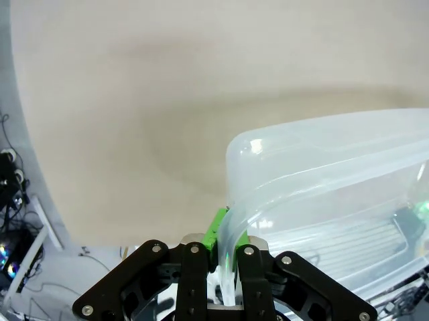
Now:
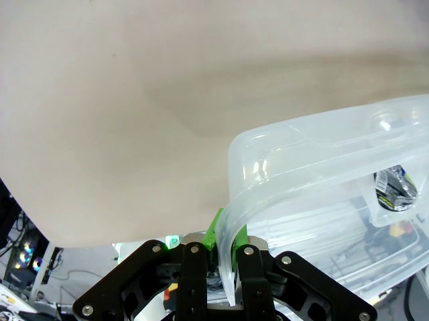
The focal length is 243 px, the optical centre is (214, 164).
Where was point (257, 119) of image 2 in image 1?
[387, 100]
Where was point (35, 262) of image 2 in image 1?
[11, 267]
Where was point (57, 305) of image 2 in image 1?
[26, 317]
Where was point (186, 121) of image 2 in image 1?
[335, 84]
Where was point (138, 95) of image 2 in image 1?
[300, 40]
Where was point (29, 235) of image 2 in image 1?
[8, 235]
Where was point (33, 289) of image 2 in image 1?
[7, 296]
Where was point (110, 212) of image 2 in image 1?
[197, 193]
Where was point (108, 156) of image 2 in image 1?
[235, 106]
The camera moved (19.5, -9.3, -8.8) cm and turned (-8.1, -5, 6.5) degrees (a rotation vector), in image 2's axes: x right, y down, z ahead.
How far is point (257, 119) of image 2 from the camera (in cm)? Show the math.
In image 1: (387, 100)
Lens distortion: too large to triangulate
Estimated depth ≈ 32.3 cm
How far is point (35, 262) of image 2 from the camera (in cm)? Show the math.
In image 1: (11, 267)
Lens distortion: too large to triangulate
Estimated depth ≈ 139.7 cm
